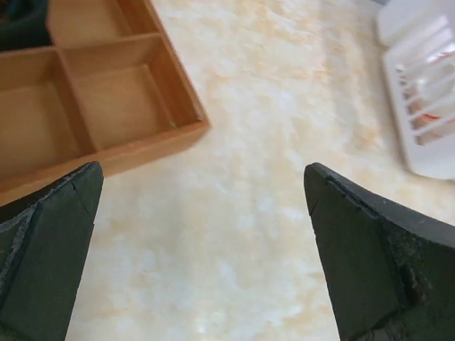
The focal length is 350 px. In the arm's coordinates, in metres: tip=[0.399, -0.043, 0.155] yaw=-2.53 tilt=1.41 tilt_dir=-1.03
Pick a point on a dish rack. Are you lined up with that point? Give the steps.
Dish rack: pixel (430, 25)
Going straight down, the gripper lands at: (136, 237)
Offset right in the picture ≈ 0.301 m
Offset up in the picture ≈ 0.246 m
Picture right, in the arm's axes = (cos(yaw), sin(yaw)) = (cos(-2.53), sin(-2.53)) = (-0.819, -0.574)
Picture up, in the arm's axes = (-sin(yaw), cos(yaw)) = (0.574, -0.819)
Move = offset right · picture right + offset up · picture up = 0.301 · (-0.819, -0.574) + 0.246 · (0.574, -0.819) = (-0.105, -0.374) m
New position = tip + move = (0.399, -0.043) + (-0.105, -0.374) = (0.294, -0.417) m
Length of the move = √((-0.105)² + (-0.374)²) = 0.388 m
Lined up (within 0.02 m)? 0.388 ≥ 0.02, so no
